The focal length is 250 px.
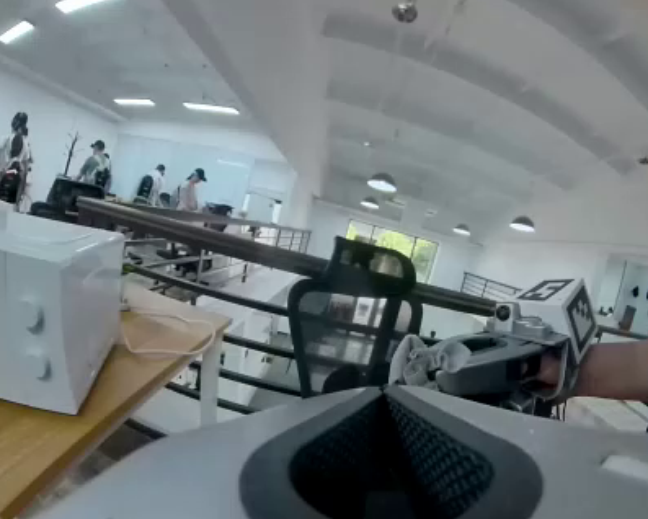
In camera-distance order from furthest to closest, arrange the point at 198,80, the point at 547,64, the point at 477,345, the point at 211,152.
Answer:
the point at 211,152, the point at 198,80, the point at 547,64, the point at 477,345

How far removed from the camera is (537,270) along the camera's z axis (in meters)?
4.683

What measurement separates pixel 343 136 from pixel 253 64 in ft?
10.193

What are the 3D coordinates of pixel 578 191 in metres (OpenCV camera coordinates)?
(5.430, -1.556, 3.482)

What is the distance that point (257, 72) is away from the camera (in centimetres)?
204.4

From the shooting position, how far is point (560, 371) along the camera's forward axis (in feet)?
0.471

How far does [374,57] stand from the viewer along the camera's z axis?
2.834 meters

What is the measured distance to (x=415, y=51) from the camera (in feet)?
8.256

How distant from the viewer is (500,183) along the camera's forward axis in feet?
14.557

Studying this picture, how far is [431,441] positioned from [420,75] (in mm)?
4082

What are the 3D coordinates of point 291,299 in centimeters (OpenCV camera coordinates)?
(-9.4, 11.3, 70.7)

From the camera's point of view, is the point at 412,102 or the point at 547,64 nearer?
the point at 547,64

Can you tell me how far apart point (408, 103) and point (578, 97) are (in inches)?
102.06

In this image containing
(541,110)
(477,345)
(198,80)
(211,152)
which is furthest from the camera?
(211,152)

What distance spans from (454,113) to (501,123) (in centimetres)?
81.8

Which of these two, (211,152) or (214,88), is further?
(211,152)

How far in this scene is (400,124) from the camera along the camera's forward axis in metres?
3.929

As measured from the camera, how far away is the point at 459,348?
6.58 inches

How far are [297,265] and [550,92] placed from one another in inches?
159.80

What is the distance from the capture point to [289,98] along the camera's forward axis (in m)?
2.945

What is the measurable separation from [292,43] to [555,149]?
14.637 ft

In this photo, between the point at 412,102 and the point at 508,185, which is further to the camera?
the point at 508,185

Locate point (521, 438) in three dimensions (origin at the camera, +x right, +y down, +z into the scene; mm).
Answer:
(50, 50, 44)
